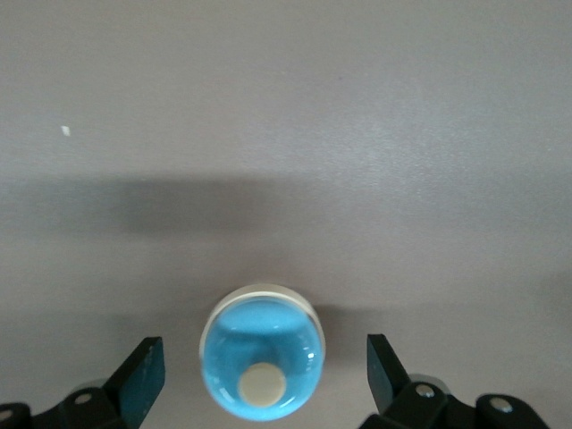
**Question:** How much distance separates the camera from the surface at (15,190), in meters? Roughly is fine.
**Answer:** 0.18 meters.

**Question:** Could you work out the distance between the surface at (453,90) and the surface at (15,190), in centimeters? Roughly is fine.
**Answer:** 23 centimeters.

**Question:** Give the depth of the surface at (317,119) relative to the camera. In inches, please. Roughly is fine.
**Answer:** 7 inches.

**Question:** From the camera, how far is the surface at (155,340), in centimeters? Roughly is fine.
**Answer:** 14 centimeters.

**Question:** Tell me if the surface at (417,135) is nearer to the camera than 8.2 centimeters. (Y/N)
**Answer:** N.

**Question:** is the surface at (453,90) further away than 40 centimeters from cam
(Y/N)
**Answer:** N.

